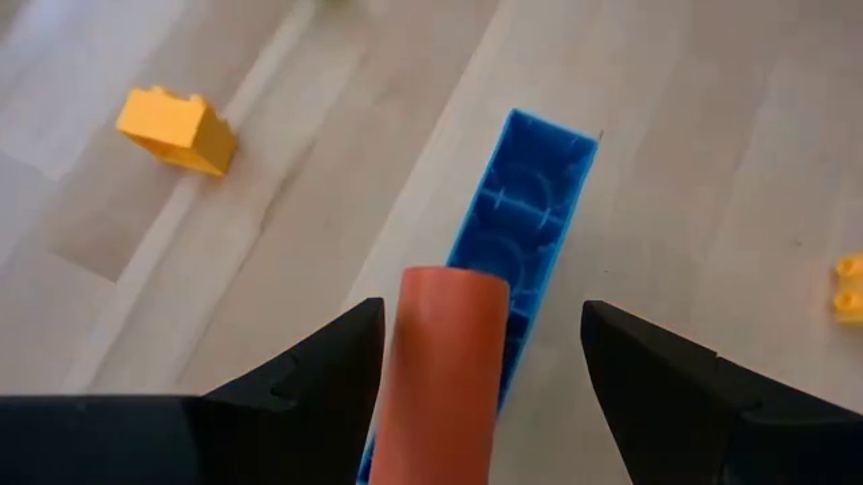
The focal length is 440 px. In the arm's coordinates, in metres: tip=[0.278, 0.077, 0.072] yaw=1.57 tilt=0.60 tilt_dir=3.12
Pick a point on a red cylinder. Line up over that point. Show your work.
Red cylinder: at (438, 406)
Going straight down, the gripper lands at: (475, 323)
Offset right in the image ≈ -0.009 m
Offset up in the image ≈ -0.020 m
Image right, in the arm's axes = (cos(yaw), sin(yaw)) = (cos(1.57), sin(1.57)) = (0.001, 1.000)
Image up, in the arm's axes = (-sin(yaw), cos(yaw)) = (-1.000, 0.001)
Move = offset right · image right + offset up · image up = -0.009 · (0.001, 1.000) + (-0.020) · (-1.000, 0.001) = (0.020, -0.009) m
Target = tip + move = (0.278, 0.077) + (0.020, -0.009) = (0.298, 0.068) m
Distance to move = √(0.020² + (-0.009)²) = 0.022 m
Already lined up (within 0.02 m)? 0.022 ≥ 0.02, so no
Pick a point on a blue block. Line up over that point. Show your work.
Blue block: at (510, 237)
Going straight down, the gripper lands at: (475, 323)
Offset right in the image ≈ 0.017 m
Offset up in the image ≈ 0.032 m
Image right, in the arm's axes = (cos(yaw), sin(yaw)) = (cos(1.57), sin(1.57)) = (0.001, 1.000)
Image up, in the arm's axes = (-sin(yaw), cos(yaw)) = (-1.000, 0.001)
Move = offset right · image right + offset up · image up = 0.017 · (0.001, 1.000) + 0.032 · (-1.000, 0.001) = (-0.032, 0.017) m
Target = tip + move = (0.278, 0.077) + (-0.032, 0.017) = (0.246, 0.094) m
Distance to move = √((-0.032)² + 0.017²) = 0.036 m
Already lined up (within 0.02 m)? 0.036 ≥ 0.02, so no
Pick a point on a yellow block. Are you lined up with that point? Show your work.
Yellow block: at (171, 125)
Going straight down, the gripper lands at: (475, 323)
Offset right in the image ≈ -0.118 m
Offset up in the image ≈ 0.085 m
Image right, in the arm's axes = (cos(yaw), sin(yaw)) = (cos(1.57), sin(1.57)) = (0.001, 1.000)
Image up, in the arm's axes = (-sin(yaw), cos(yaw)) = (-1.000, 0.001)
Move = offset right · image right + offset up · image up = -0.118 · (0.001, 1.000) + 0.085 · (-1.000, 0.001) = (-0.085, -0.118) m
Target = tip + move = (0.278, 0.077) + (-0.085, -0.118) = (0.193, -0.041) m
Distance to move = √((-0.085)² + (-0.118)²) = 0.145 m
Lined up (within 0.02 m)? 0.145 ≥ 0.02, so no
